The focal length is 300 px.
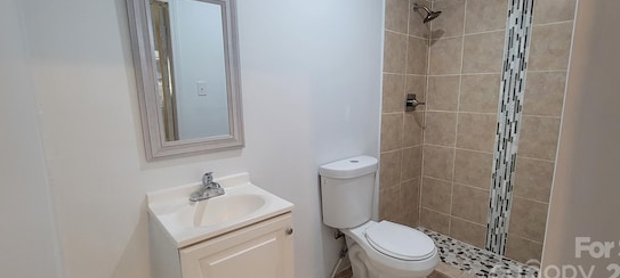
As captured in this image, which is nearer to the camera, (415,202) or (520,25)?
(520,25)

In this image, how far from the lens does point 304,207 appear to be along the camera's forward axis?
1.80m

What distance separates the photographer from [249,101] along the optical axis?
1502 mm

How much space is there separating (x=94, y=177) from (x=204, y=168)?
0.41 metres

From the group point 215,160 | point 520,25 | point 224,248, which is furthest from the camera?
point 520,25

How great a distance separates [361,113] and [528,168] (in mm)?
1185

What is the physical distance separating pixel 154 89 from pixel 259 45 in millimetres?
523

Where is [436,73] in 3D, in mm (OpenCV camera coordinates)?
(1015, -522, 2298)

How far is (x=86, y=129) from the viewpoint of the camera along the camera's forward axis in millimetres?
1149

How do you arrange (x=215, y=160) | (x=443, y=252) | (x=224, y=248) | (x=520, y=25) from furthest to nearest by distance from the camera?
(x=443, y=252), (x=520, y=25), (x=215, y=160), (x=224, y=248)

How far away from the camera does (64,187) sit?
113 centimetres

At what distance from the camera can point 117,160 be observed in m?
1.22

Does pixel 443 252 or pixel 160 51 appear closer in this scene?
pixel 160 51

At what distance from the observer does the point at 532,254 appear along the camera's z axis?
1.95 meters

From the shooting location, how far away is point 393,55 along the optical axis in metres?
2.05

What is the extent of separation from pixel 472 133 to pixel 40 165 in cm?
238

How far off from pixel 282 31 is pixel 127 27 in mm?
682

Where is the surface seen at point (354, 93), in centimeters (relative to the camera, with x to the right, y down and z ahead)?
(30, -29, 191)

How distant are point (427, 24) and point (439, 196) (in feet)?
4.58

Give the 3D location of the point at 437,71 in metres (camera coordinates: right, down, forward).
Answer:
(1.02, -0.54, 2.29)

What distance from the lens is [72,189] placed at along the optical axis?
115 cm

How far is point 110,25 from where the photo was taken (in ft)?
3.74
